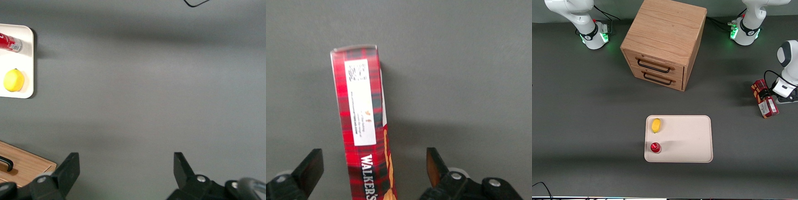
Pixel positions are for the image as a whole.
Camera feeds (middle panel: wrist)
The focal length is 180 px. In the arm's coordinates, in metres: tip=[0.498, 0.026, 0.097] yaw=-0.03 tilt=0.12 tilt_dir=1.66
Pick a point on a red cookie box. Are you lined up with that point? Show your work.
Red cookie box: pixel (361, 122)
Where the gripper would land: (373, 149)
Offset right in the picture ≈ -0.010 m
Offset up in the picture ≈ 0.027 m
Picture right, in the arm's axes = (cos(yaw), sin(yaw)) = (cos(-0.03), sin(-0.03)) = (1.000, -0.030)
Picture up, in the arm's axes = (-sin(yaw), cos(yaw)) = (0.030, 1.000)
Move = offset right · picture right + offset up · picture up = -0.010 · (1.000, -0.030) + 0.027 · (0.030, 1.000) = (-0.009, 0.027) m
Target = tip + move = (0.498, 0.026) + (-0.009, 0.027) = (0.489, 0.053) m
Distance to move = √((-0.009)² + 0.027²) = 0.028 m
Lined up (within 0.02 m)? 0.028 ≥ 0.02, so no
